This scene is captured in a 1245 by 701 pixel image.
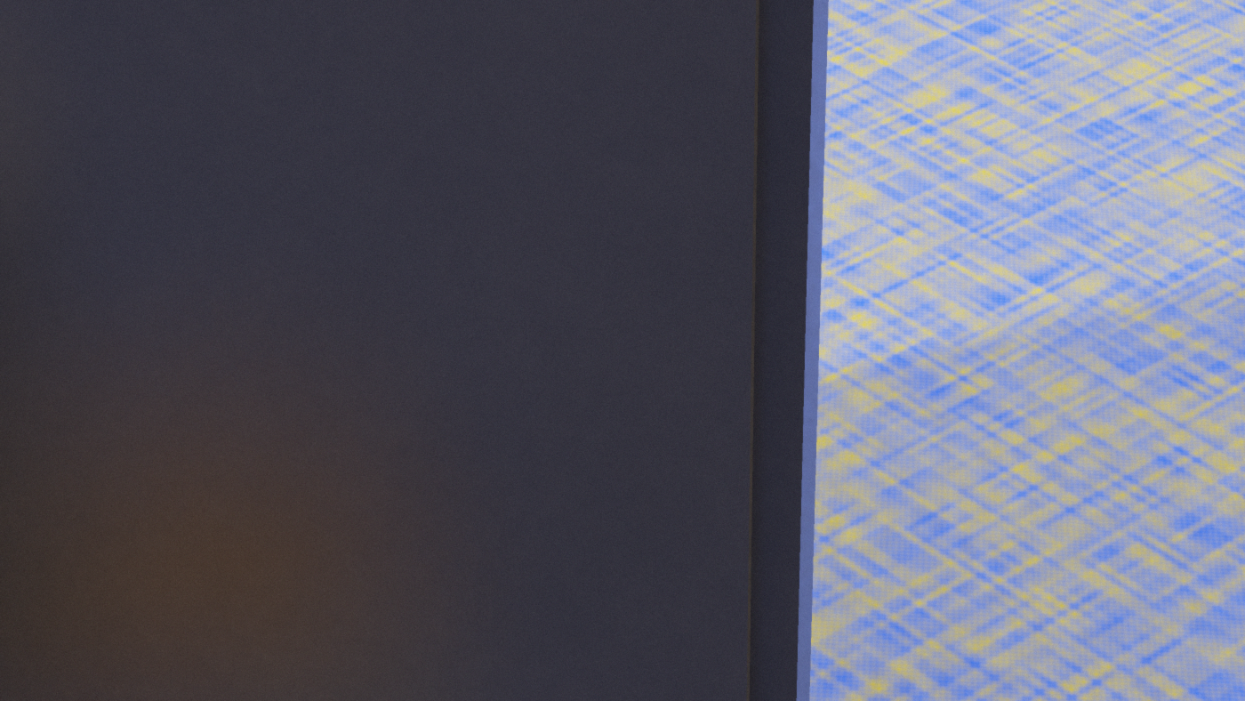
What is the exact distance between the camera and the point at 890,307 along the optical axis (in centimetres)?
115.9

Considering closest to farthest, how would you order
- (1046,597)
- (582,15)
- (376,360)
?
1. (582,15)
2. (376,360)
3. (1046,597)

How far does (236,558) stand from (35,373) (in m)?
0.042

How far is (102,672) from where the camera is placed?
0.510 m

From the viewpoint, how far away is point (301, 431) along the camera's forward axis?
0.482 meters

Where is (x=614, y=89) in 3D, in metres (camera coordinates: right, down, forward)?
(-0.001, -0.035, 0.446)

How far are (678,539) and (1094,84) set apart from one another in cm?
83.1

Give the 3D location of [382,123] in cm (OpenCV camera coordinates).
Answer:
(-3.3, -3.1, 45.1)

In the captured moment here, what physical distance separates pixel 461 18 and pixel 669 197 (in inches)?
1.52

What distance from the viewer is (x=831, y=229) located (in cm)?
120.2

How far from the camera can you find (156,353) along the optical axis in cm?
47.6

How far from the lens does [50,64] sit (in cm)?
45.0

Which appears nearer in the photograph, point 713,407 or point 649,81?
point 649,81

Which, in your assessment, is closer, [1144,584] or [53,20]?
[53,20]

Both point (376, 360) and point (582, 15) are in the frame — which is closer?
point (582, 15)

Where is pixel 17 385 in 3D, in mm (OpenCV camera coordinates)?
(-88, 5, 481)

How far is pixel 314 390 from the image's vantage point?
1.566 feet

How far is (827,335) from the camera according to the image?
1.145m

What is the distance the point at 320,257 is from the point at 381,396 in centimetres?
2.5

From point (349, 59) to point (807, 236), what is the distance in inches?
2.86

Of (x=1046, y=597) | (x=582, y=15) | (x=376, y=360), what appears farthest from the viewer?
(x=1046, y=597)

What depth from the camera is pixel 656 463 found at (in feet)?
1.576

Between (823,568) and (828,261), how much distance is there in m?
0.179
